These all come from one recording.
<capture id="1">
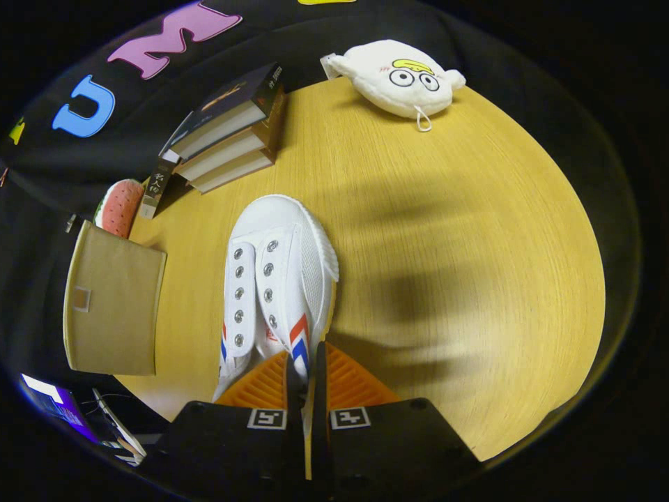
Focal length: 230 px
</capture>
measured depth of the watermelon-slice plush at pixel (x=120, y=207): 0.45 m
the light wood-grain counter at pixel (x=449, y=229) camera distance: 0.18 m
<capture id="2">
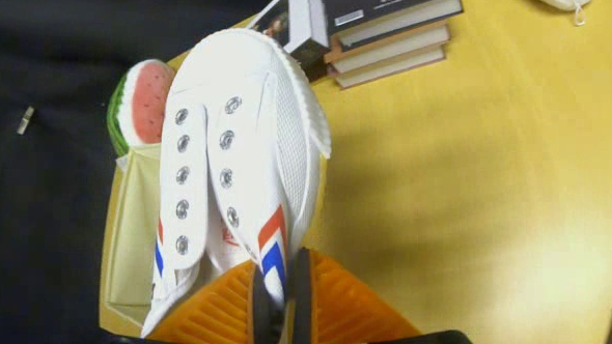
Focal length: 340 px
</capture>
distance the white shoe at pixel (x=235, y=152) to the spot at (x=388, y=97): 0.36 m
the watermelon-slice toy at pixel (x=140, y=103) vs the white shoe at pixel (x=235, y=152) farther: the watermelon-slice toy
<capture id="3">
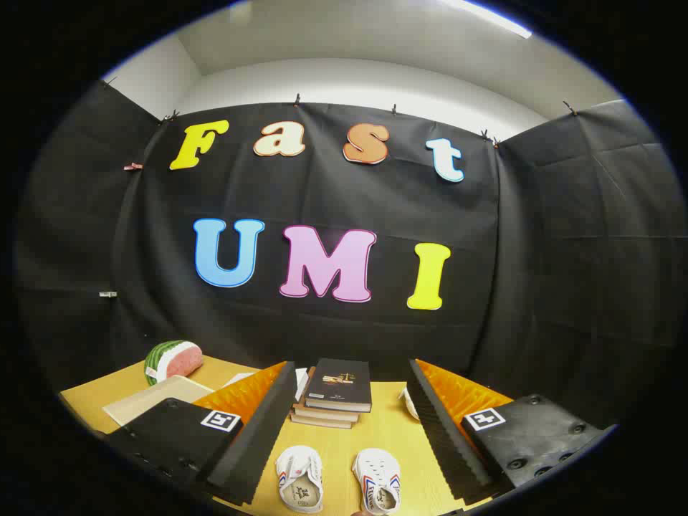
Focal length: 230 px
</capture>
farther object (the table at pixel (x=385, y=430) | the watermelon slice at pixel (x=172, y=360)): the watermelon slice
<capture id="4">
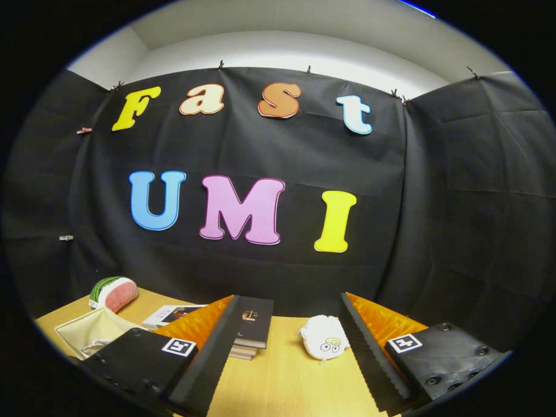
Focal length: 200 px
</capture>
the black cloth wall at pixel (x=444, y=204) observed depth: 0.68 m
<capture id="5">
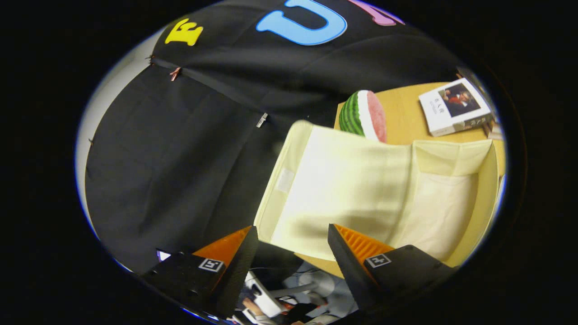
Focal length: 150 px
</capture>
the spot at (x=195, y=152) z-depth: 0.64 m
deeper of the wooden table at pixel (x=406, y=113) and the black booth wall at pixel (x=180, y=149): the black booth wall
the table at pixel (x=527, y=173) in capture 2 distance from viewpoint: 0.32 m
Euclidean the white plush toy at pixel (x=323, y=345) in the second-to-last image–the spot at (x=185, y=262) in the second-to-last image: 0.71 m
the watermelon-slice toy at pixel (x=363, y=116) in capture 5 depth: 0.37 m
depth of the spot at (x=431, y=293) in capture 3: 0.92 m
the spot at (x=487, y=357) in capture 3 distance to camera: 0.88 m
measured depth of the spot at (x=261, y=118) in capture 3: 0.87 m
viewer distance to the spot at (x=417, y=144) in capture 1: 0.23 m
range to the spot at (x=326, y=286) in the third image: 0.89 m
